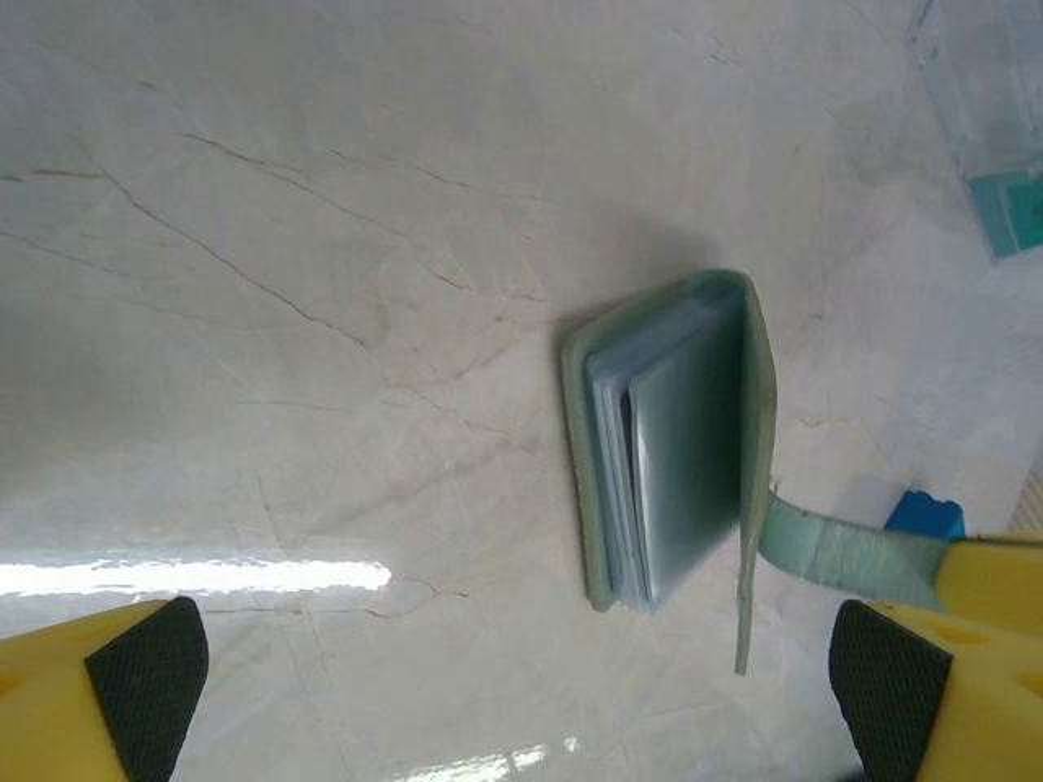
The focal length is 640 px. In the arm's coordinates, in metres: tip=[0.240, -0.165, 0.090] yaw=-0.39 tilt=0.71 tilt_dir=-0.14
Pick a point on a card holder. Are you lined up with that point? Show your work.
Card holder: at (677, 442)
Where the gripper would land if lowered vertically: (309, 475)
Offset right in the picture ≈ 0.105 m
Offset up in the picture ≈ -0.010 m (measured parallel to the ground, though from here the point appears above the landing spot)
Picture right, in the arm's axes = (cos(yaw), sin(yaw)) = (cos(-0.39), sin(-0.39)) = (0.925, -0.380)
Picture up, in the arm's axes = (-sin(yaw), cos(yaw)) = (0.380, 0.925)
Move = offset right × picture right + offset up × picture up = 0.105 × (0.925, -0.380) + (-0.010) × (0.380, 0.925) = (0.093, -0.049) m
New position = tip + move = (0.240, -0.165) + (0.093, -0.049) = (0.333, -0.214) m
Length of the move = √(0.093² + (-0.049)²) = 0.105 m
Lined up (within 0.02 m)? 0.105 ≥ 0.02, so no
